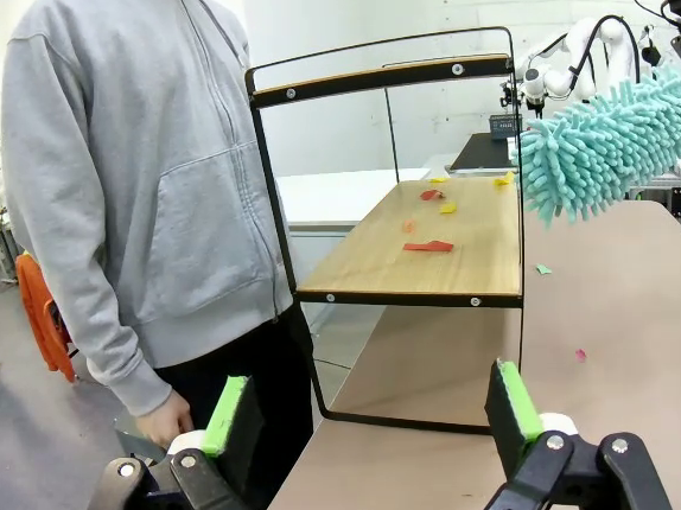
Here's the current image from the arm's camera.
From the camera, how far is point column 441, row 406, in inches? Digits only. 17.2
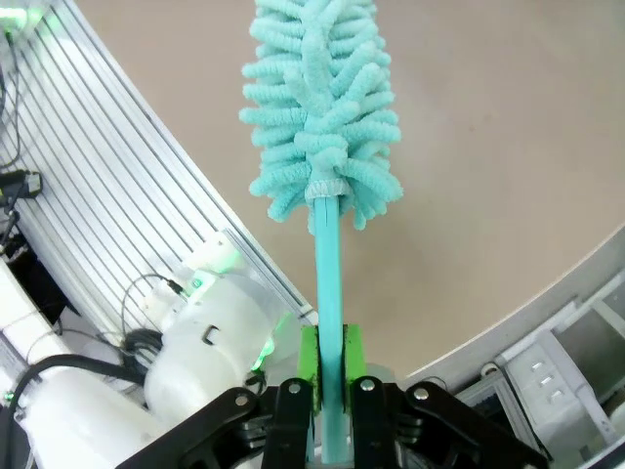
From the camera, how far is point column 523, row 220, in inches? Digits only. 14.0
